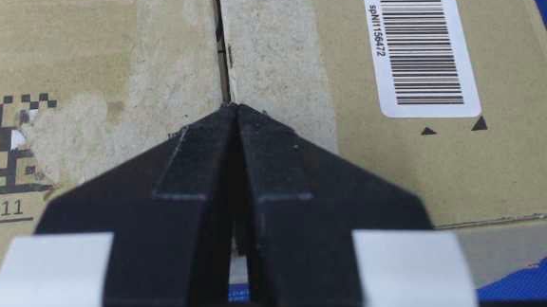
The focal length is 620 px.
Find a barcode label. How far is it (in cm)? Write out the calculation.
Position in the image: (420, 29)
Endpoints: (371, 44), (463, 30)
Size in pixels = √((463 - 371)² + (44 - 30)²) = 93 px
Real size ≈ 2.9 cm
Distance = focal length · real size / size in pixels = 620 · 2.9 / 93 = 19.3 cm
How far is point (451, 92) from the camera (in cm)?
17.4
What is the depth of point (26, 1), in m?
0.184
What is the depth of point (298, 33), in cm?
18.0
